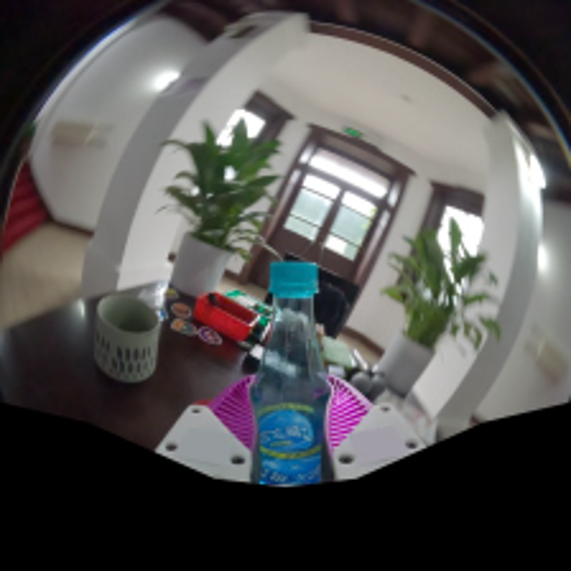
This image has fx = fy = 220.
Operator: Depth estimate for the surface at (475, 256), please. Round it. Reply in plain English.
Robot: The surface at (475, 256) sits 0.45 metres from the camera.
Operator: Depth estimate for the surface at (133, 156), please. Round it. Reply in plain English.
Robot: The surface at (133, 156) sits 0.92 metres from the camera.
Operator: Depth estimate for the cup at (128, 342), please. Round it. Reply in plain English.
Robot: The cup at (128, 342) sits 0.20 metres from the camera.
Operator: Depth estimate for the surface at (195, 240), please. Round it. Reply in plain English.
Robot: The surface at (195, 240) sits 0.55 metres from the camera.
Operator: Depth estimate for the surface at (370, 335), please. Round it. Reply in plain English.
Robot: The surface at (370, 335) sits 3.37 metres from the camera.
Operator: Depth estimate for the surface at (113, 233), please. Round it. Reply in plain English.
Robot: The surface at (113, 233) sits 1.01 metres from the camera.
